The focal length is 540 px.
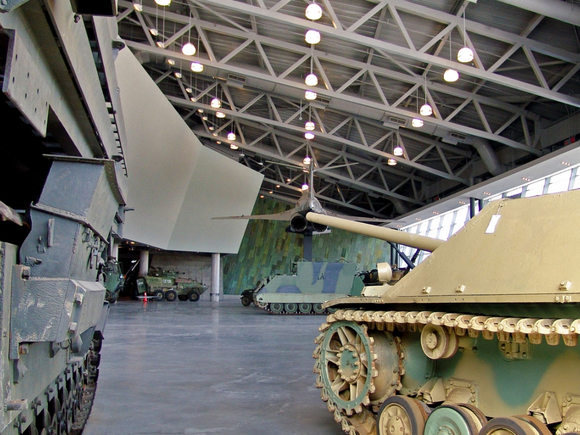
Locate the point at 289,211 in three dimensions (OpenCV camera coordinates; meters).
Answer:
(-0.03, -0.33, 28.48)

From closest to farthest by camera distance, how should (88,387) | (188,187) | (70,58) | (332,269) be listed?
(70,58), (88,387), (332,269), (188,187)

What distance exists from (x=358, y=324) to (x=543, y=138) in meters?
17.0

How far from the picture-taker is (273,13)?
14467 mm

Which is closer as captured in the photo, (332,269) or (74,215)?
(74,215)

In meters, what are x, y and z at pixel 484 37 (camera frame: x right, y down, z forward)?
(5.63, -5.21, 15.24)

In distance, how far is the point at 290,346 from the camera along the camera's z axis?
11.8m

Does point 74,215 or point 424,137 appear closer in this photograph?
point 74,215

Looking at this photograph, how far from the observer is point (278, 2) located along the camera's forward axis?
1409cm

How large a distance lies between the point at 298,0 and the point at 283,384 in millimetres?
11510

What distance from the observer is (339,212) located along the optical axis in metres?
43.6

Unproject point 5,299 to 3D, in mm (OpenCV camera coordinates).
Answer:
(-1562, 452, 3062)

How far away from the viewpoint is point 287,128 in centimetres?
2881

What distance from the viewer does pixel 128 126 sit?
64.9 feet

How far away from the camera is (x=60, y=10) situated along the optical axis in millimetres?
3087

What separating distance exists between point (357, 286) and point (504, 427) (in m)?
20.6

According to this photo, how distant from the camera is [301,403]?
6526 millimetres

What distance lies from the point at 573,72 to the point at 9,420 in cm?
1617

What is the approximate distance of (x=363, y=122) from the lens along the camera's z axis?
82.9ft

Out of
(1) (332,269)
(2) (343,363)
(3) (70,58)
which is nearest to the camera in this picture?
(3) (70,58)

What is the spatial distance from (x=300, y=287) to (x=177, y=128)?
350 inches

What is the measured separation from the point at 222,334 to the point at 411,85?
12.0 m

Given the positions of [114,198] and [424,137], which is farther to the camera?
[424,137]
